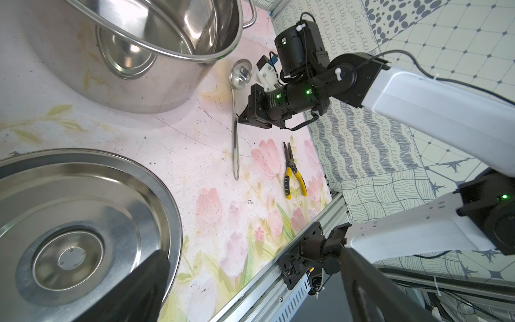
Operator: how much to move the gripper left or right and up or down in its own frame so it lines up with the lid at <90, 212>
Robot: To line the gripper up with the lid at <90, 212> in its own frame, it should move 218 millimetres left and 83 millimetres down.
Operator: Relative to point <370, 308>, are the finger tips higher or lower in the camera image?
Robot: The finger tips are higher in the camera image.
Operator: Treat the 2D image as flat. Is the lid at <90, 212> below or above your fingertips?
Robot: The lid at <90, 212> appears above the fingertips in the 2D image.
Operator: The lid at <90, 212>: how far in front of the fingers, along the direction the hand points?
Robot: In the gripper's forward direction, the gap from the tips to the lid at <90, 212> measures 120 millimetres.
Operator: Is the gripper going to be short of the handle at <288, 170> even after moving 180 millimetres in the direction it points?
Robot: yes
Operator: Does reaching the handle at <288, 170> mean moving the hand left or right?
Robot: The handle at <288, 170> lies to the gripper's right.
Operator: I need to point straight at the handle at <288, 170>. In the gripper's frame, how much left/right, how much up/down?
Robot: To center the handle at <288, 170> on the tool axis, the gripper moves 100 millimetres right and 182 millimetres down.
